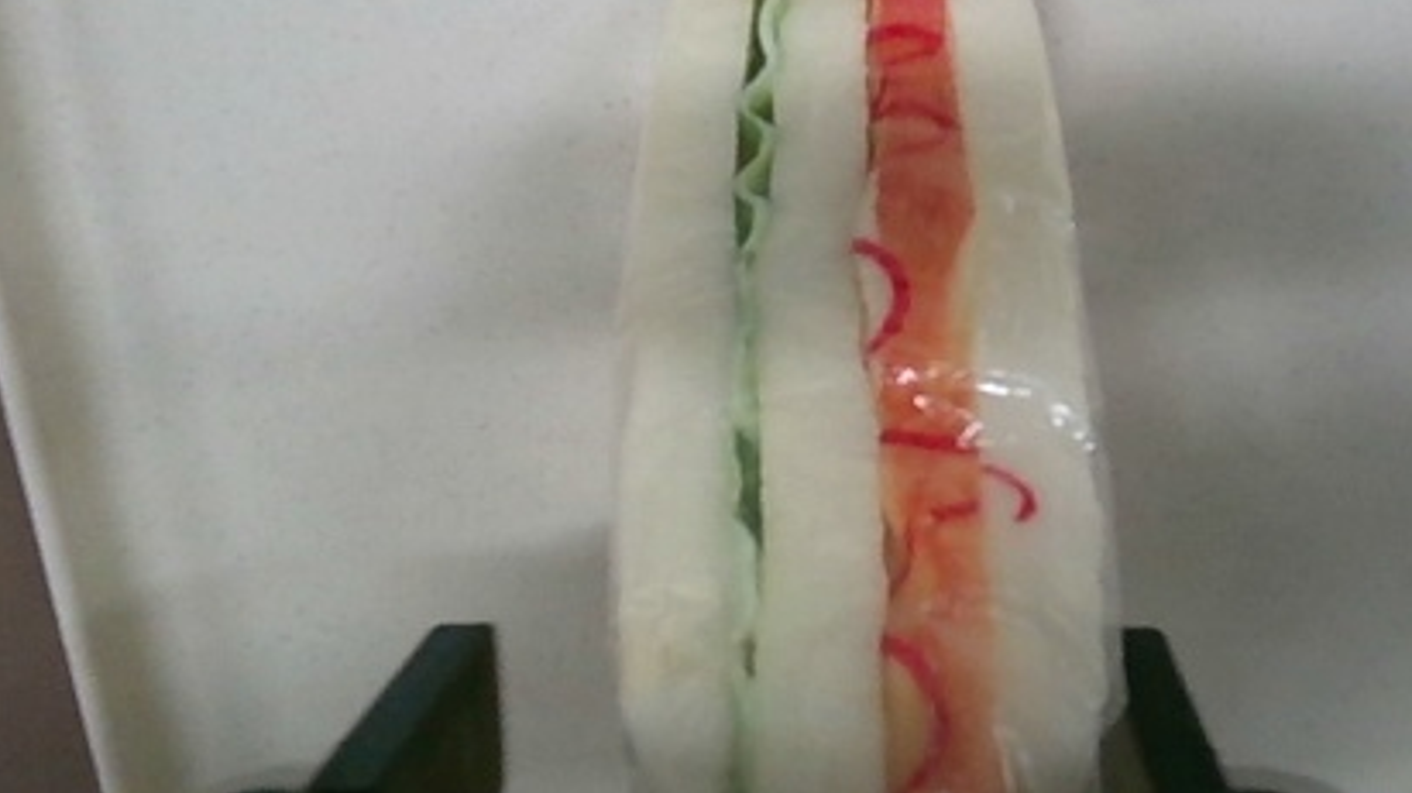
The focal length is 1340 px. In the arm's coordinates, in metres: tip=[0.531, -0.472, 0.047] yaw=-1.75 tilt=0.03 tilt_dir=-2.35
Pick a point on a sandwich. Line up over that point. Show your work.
Sandwich: at (867, 502)
Going straight down, the gripper lands at: (807, 670)
Offset right in the image: about 0.008 m
Offset up in the image: about 0.034 m
Image right, in the arm's axes = (cos(yaw), sin(yaw)) = (cos(-1.75), sin(-1.75)) = (-0.178, -0.984)
Image up, in the arm's axes = (-sin(yaw), cos(yaw)) = (0.984, -0.178)
Move = offset right * image right + offset up * image up = 0.008 * (-0.178, -0.984) + 0.034 * (0.984, -0.178) = (0.032, -0.014) m
New position = tip + move = (0.531, -0.472) + (0.032, -0.014) = (0.563, -0.486) m
Length of the move = sqrt(0.032^2 + (-0.014)^2) = 0.035 m
Lined up before the move (within 0.02 m)? 0.035 >= 0.02, so no
